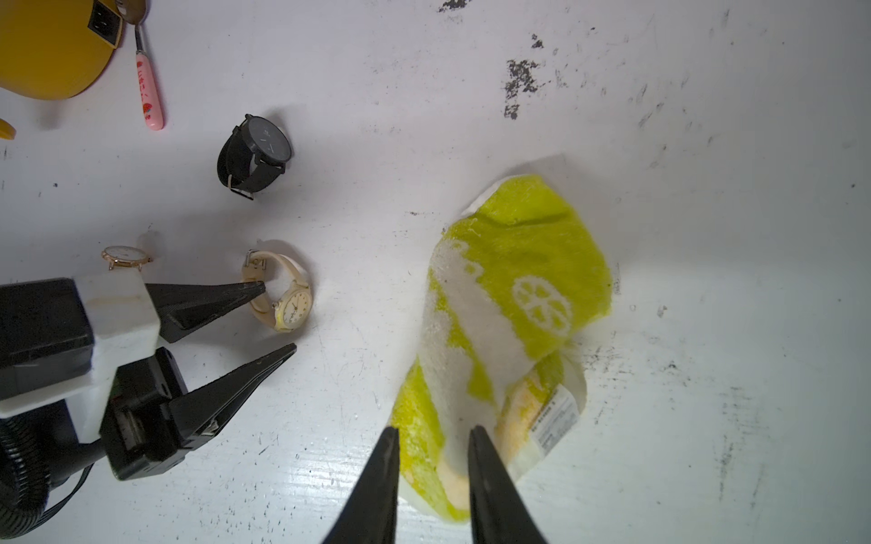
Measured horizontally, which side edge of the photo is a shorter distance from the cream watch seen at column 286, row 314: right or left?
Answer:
left
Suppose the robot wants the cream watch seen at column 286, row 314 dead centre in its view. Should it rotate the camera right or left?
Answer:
left
